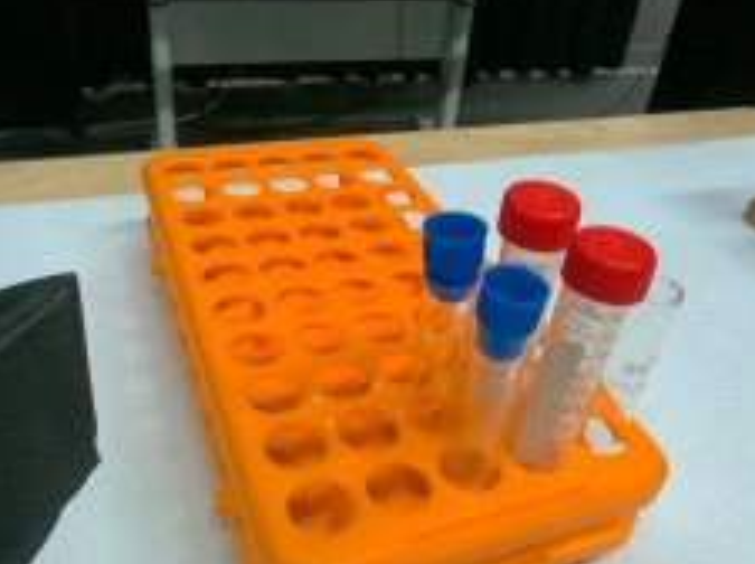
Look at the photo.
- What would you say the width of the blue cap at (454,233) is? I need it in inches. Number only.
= 0.6
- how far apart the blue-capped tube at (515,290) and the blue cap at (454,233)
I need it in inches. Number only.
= 0.8
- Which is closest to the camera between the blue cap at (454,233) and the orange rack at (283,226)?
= blue cap
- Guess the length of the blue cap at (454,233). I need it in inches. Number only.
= 0.9
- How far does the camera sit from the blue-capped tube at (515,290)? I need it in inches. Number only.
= 7.2
